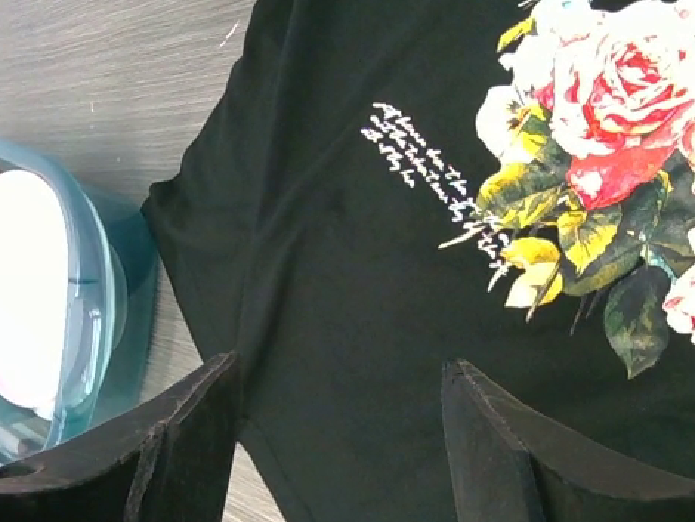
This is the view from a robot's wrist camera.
(1) Question for the scene: gripper goes 22cm ahead in its facing direction — is the black garment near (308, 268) still beyond it?
Solution: no
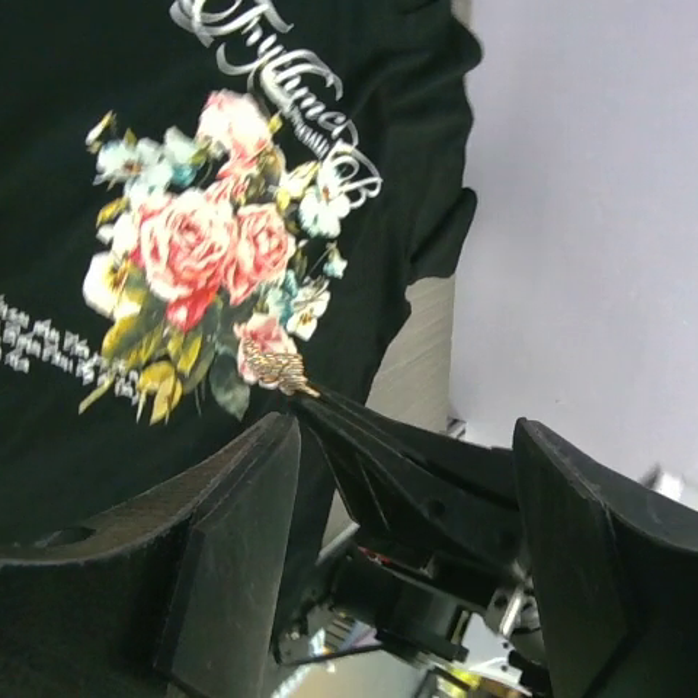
(2) Question for the scene: gripper goes 40cm ahead in its facing direction — is the black T-shirt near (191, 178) still beyond it?
Solution: no
